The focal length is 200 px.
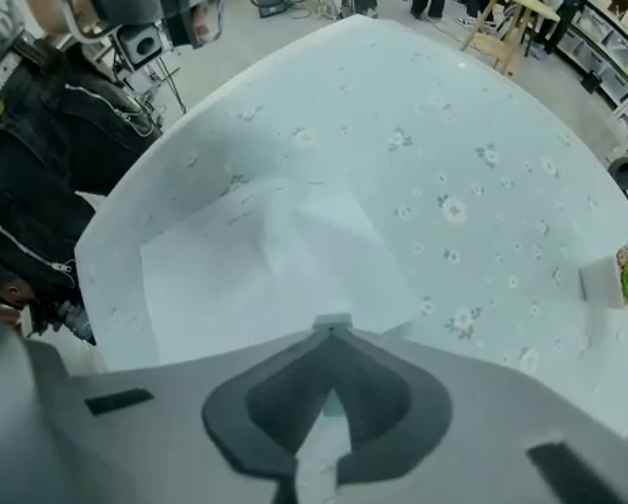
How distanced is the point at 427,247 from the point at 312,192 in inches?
4.06

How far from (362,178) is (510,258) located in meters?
0.145

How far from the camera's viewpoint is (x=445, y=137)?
15.1cm

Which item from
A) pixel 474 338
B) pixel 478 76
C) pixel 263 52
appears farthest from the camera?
pixel 263 52

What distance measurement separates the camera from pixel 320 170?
16.7 centimetres

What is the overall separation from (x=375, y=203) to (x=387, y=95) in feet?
0.424

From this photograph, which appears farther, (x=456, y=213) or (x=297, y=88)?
(x=297, y=88)

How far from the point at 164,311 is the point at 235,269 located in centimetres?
8.8

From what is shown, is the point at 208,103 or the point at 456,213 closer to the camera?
the point at 456,213

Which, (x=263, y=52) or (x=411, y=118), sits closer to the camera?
(x=411, y=118)

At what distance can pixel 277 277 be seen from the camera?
15.8 cm

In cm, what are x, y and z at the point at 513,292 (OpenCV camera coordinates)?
(16.0, 3.9, 12.2)

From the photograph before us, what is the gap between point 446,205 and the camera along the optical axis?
14.3 cm

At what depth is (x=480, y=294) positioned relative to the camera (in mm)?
128

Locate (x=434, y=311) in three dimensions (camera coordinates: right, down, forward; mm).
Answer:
(87, 46, 134)

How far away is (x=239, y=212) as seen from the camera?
17.2 centimetres

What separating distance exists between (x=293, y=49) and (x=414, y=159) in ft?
0.803

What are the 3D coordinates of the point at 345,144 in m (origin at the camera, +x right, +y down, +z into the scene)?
(0.027, -0.097, 0.167)

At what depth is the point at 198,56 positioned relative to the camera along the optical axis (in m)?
1.524

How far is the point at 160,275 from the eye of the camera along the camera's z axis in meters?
0.177

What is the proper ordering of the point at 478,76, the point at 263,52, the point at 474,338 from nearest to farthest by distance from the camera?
1. the point at 474,338
2. the point at 478,76
3. the point at 263,52

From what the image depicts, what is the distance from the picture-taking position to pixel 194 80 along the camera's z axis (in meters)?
1.418

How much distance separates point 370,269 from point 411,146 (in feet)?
0.388
